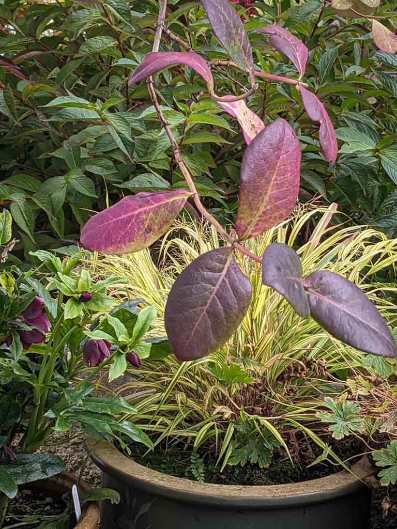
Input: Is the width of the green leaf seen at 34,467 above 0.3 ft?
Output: No
